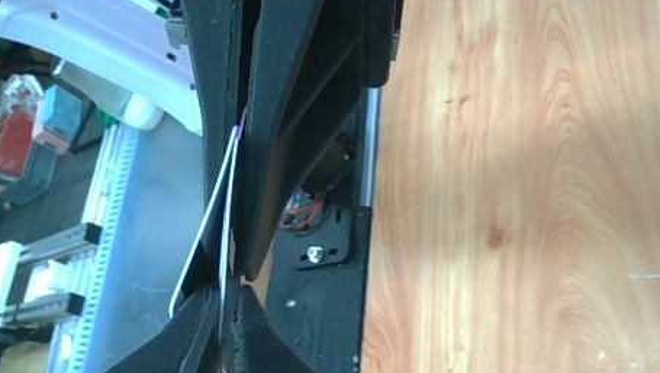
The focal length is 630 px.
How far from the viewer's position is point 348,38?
18.5 cm

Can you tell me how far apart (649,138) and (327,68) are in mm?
320

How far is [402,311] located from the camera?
499mm

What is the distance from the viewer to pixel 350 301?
53.7 centimetres

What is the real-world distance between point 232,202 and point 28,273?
3.333ft

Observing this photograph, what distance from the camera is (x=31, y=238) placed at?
132.28 inches

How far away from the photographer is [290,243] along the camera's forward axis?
1.990 ft

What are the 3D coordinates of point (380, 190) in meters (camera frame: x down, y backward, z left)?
(0.004, -0.566, -0.043)

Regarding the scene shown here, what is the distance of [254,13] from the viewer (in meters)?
0.16

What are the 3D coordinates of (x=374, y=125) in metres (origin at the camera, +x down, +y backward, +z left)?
(-0.057, -0.604, -0.040)

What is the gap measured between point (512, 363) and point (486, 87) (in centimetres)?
22.5

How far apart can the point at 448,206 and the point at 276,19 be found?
1.235 ft

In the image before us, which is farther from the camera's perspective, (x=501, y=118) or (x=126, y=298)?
(x=126, y=298)

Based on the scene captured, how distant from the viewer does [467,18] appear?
57.7 centimetres

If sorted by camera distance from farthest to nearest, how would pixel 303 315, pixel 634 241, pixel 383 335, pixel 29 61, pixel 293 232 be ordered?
pixel 29 61, pixel 293 232, pixel 303 315, pixel 383 335, pixel 634 241

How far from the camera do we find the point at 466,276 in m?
0.47

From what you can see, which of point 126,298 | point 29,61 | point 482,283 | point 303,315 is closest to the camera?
point 482,283

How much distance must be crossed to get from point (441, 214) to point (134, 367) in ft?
1.44

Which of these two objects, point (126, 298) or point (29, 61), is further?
point (29, 61)

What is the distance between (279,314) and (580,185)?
28.2 centimetres

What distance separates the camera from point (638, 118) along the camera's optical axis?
438mm

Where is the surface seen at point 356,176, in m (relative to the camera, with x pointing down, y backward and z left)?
(-0.009, -0.584, -0.022)

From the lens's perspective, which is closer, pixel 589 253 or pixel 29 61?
pixel 589 253
